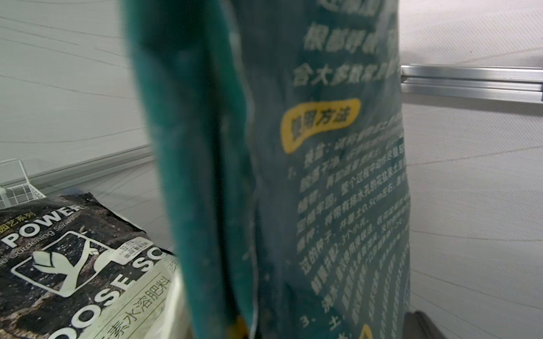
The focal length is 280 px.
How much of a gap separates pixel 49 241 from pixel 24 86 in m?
0.356

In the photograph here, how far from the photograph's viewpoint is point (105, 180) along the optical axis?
2.148 ft

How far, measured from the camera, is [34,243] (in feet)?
1.002

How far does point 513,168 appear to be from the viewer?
31.2cm

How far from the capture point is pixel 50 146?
57.6cm

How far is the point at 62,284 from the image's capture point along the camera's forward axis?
10.91 inches

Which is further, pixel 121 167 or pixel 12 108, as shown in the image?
pixel 121 167

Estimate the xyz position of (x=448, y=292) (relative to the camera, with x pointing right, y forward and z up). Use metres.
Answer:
(0.298, 0.417, -0.194)

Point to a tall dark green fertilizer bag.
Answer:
[341, 187]

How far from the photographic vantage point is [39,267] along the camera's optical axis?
0.290 meters

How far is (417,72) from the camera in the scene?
326 millimetres

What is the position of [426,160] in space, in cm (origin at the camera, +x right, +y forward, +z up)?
(23.8, 38.5, 1.2)

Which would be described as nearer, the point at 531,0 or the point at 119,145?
the point at 531,0

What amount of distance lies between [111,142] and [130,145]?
0.122 ft

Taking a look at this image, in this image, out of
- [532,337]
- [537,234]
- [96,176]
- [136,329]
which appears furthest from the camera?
[96,176]

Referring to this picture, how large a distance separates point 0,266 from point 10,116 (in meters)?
0.351

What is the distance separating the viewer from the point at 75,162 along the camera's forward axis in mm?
607

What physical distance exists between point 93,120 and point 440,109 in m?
0.641
